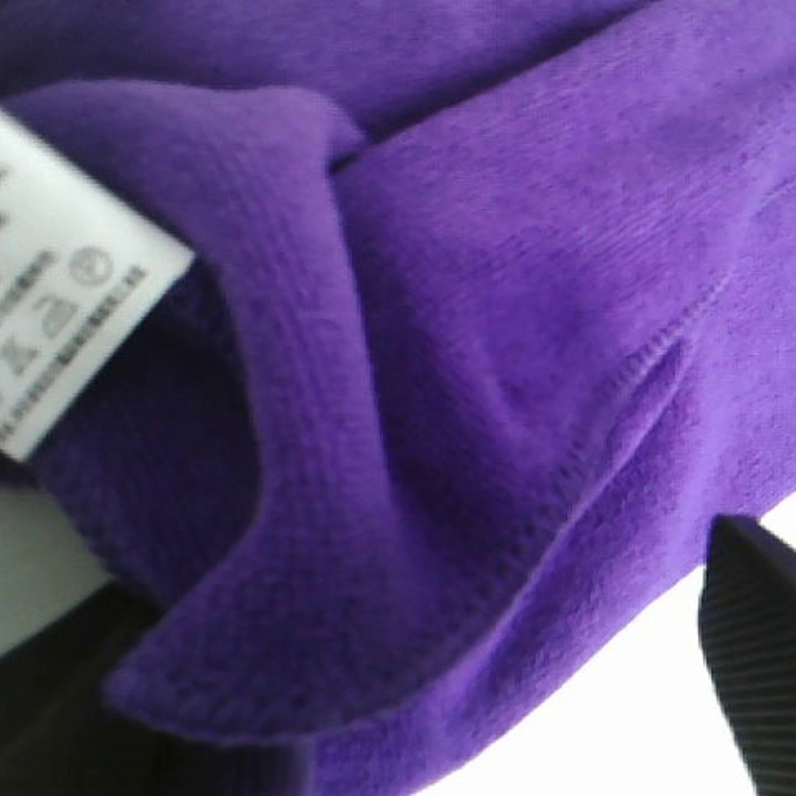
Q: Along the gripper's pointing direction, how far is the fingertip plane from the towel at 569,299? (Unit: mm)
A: 18 mm
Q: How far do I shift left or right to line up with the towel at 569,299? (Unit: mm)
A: 16 mm right
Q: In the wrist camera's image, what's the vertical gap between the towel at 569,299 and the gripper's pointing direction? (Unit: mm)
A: 37 mm up
